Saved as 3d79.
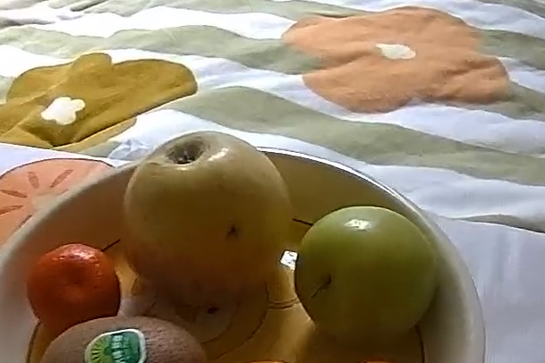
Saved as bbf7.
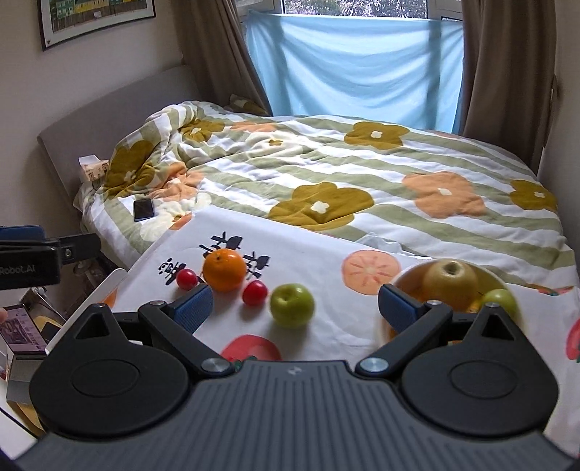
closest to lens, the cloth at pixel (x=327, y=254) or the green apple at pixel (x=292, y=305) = green apple
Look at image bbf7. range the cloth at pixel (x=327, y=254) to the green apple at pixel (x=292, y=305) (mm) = 131
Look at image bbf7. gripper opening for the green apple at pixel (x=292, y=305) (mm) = 52
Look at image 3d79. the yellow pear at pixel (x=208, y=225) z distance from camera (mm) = 254
